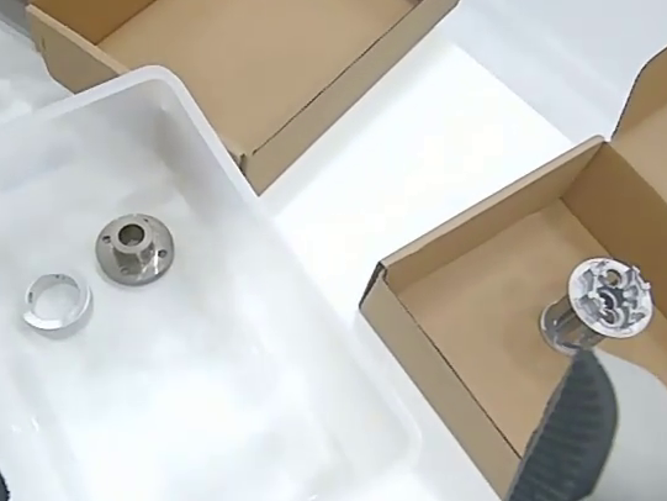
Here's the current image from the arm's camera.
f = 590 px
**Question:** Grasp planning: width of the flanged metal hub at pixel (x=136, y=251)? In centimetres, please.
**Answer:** 5.5 centimetres

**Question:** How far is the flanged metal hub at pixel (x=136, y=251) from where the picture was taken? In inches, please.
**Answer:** 16.2 inches

